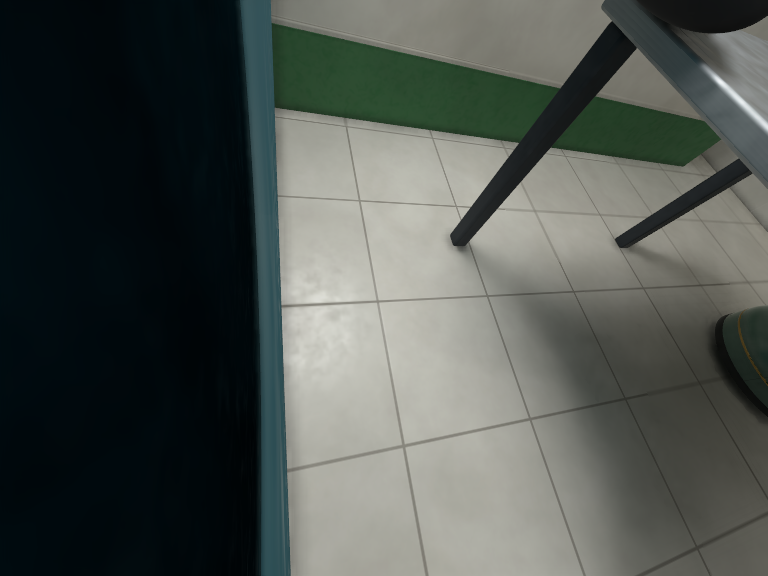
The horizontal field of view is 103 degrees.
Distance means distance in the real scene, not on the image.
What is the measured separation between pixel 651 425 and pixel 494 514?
0.663 meters

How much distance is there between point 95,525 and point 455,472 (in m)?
0.840

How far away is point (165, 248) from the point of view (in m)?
0.145

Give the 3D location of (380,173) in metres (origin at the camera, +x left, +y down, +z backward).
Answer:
(0.014, -0.449, -1.202)

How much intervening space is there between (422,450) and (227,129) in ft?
2.569

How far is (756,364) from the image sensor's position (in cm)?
112.2

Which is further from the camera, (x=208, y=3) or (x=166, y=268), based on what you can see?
(x=208, y=3)

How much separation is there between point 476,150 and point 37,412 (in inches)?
64.04

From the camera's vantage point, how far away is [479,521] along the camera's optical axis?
740mm

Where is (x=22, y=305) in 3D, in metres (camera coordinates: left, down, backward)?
(0.075, 0.004, -0.064)

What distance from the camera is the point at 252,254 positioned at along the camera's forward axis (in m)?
0.599

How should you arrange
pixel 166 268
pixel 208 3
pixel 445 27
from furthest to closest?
pixel 445 27 > pixel 208 3 > pixel 166 268

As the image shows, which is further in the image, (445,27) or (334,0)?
(445,27)

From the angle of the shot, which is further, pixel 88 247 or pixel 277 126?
pixel 277 126

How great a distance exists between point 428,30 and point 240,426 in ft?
4.312

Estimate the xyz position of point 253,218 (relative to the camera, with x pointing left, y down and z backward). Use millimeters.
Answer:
(278, -148, -652)

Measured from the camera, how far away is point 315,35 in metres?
1.019

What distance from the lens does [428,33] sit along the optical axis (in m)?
1.075

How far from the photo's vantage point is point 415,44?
109.9 cm

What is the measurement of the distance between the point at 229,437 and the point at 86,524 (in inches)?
9.16

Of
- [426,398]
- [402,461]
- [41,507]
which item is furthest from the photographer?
[426,398]

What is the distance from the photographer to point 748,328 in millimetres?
1177

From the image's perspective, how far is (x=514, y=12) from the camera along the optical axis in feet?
3.488
